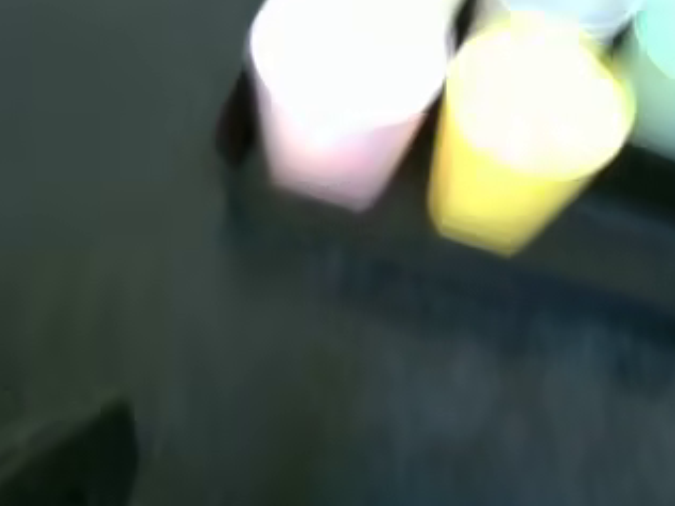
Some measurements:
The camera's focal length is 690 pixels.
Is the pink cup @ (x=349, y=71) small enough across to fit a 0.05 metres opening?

nope

